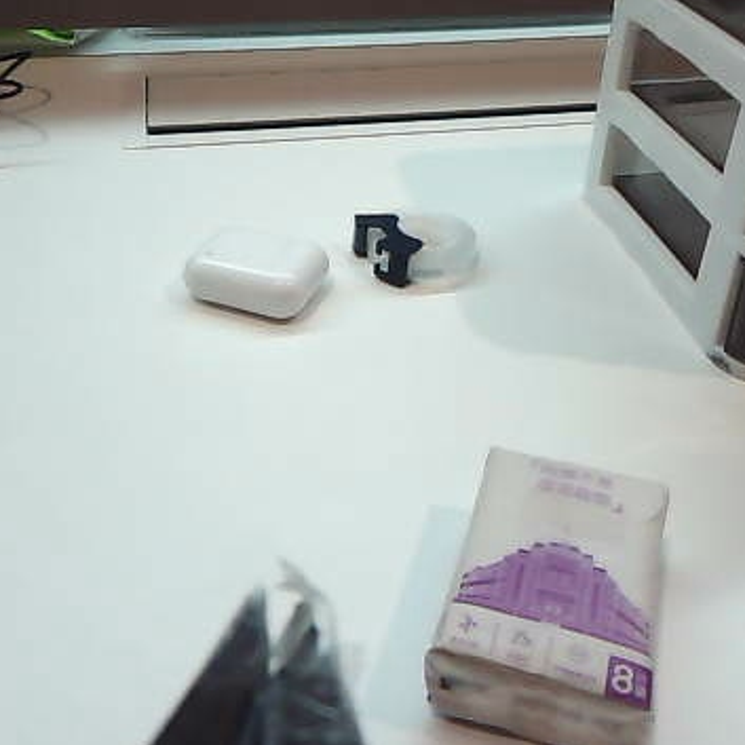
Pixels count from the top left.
[INFO] the dark clip at <414, 245> along-axis distance ahead of gripper (metres): 0.30
[INFO] fingertip distance (the small white rounded case at <254, 273>) (metres): 0.30
[INFO] the dark clip at <414, 245> lateral side relative to the gripper: right
